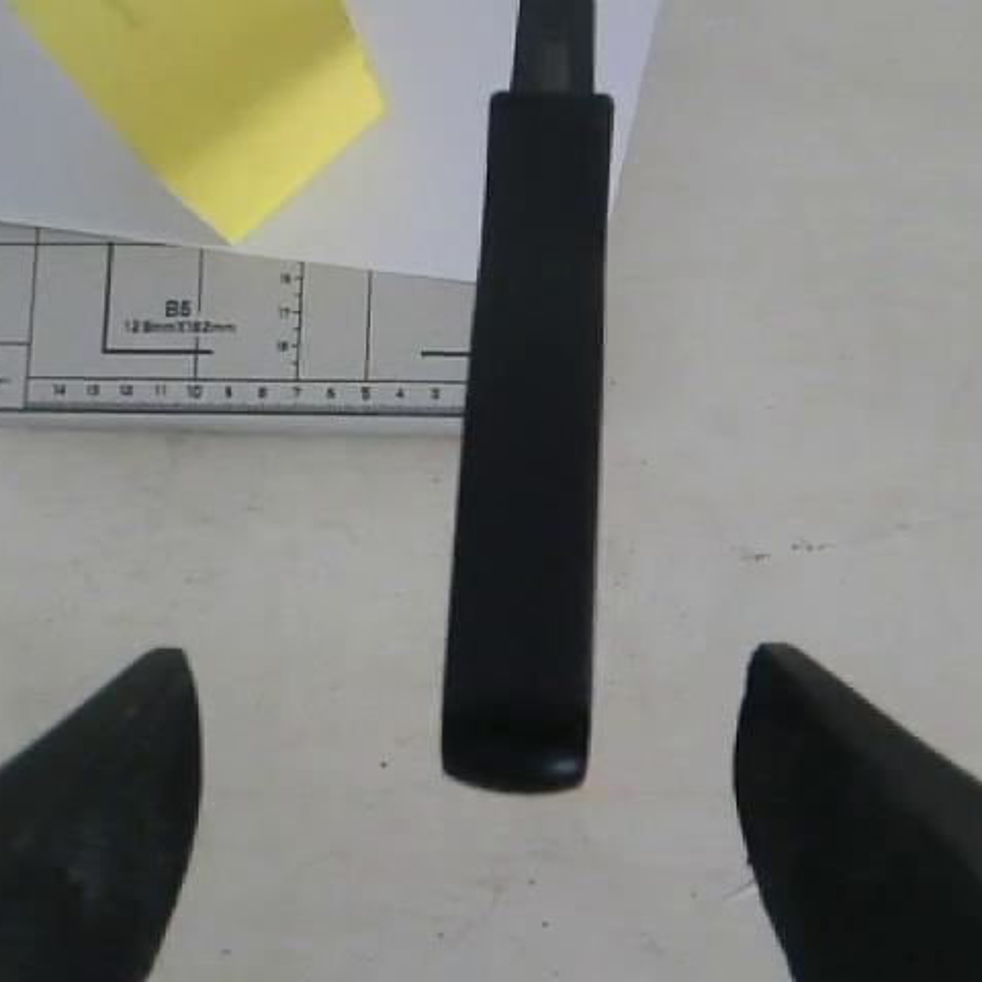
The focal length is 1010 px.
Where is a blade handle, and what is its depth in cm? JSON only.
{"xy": [520, 659], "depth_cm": 12.2}
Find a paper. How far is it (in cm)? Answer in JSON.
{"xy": [37, 158], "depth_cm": 30.9}
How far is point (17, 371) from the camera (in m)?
0.301
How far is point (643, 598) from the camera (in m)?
0.312
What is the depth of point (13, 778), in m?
0.086
